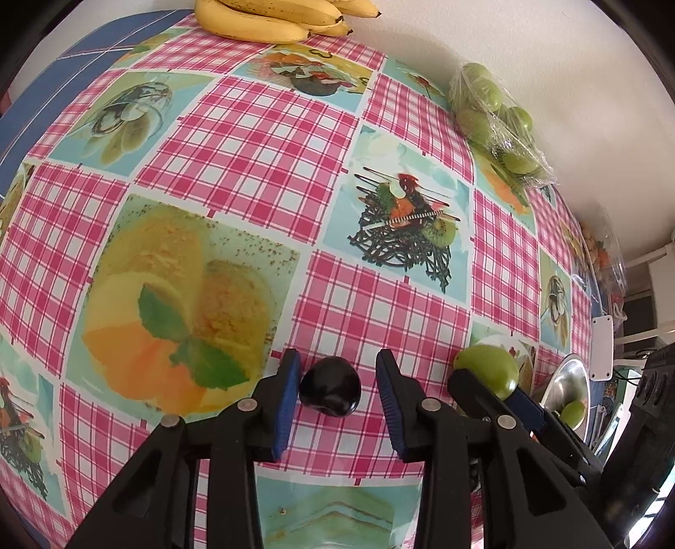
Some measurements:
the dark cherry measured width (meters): 0.029
